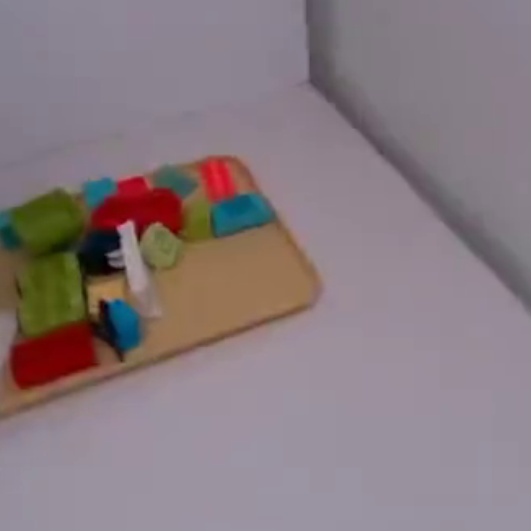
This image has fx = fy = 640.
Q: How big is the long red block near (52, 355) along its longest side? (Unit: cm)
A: I'd say 6.7 centimetres.
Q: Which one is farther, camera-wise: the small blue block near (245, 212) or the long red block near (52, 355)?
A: The more distant is the small blue block.
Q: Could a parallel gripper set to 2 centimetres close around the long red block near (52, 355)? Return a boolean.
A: false
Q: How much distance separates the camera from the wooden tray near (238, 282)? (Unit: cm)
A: I'd say 60.4 centimetres.
